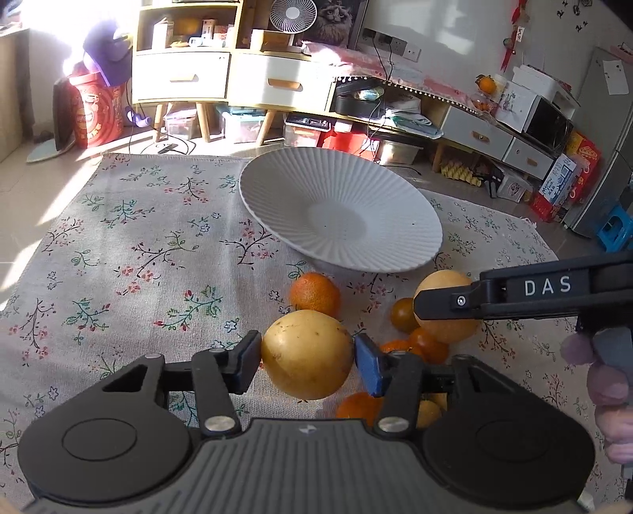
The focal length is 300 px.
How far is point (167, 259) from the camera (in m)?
0.223
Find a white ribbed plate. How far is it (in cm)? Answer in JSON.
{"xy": [340, 216], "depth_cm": 31.8}
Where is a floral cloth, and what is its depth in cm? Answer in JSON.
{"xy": [139, 245], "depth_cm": 22.7}
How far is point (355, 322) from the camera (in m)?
0.231
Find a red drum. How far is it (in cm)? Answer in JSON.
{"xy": [93, 115], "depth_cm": 84.5}
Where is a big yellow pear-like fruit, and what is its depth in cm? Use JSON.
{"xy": [307, 354], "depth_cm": 12.5}
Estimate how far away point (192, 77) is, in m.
0.840
